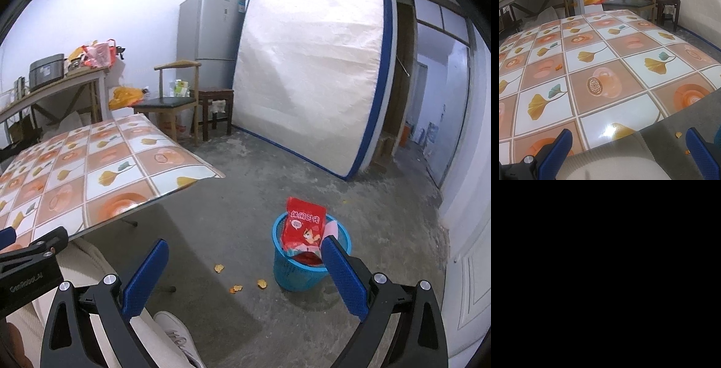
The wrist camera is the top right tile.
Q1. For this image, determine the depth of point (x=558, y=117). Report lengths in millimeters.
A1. The camera is 173mm from point (x=558, y=117).

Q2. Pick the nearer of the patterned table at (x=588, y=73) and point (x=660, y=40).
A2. Closer: the patterned table at (x=588, y=73)

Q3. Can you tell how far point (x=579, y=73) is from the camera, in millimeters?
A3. The depth is 239mm.

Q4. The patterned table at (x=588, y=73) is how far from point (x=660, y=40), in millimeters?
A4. Estimated: 180mm.

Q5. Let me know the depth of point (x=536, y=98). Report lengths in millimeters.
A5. Point (x=536, y=98) sits about 206mm away.

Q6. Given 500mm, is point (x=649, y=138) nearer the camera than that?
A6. nope

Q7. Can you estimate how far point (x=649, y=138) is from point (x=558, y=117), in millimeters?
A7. 552mm or so.

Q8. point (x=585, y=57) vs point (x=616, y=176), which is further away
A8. Point (x=585, y=57), by depth.

